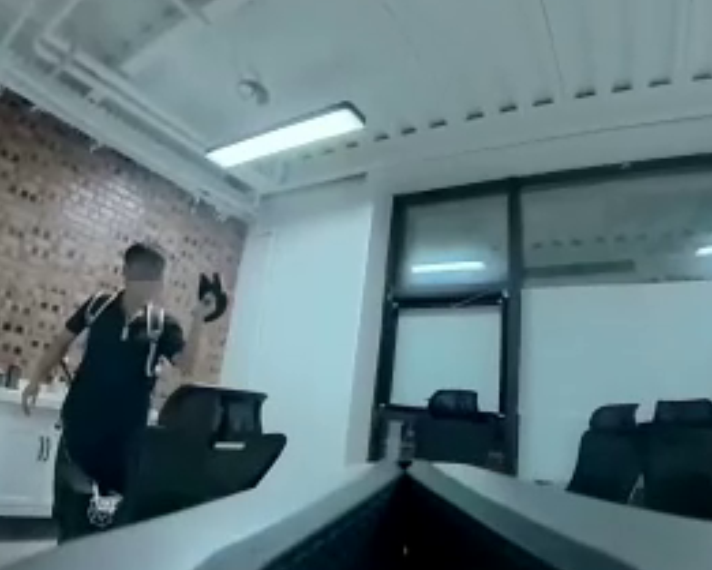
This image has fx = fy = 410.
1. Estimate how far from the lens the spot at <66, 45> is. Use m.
1.835
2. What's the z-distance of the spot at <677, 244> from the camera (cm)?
201.2
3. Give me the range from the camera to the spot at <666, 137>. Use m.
1.941
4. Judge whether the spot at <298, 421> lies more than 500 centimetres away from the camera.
No.
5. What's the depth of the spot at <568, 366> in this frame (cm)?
220.1
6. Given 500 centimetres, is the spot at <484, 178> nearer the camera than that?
Yes.
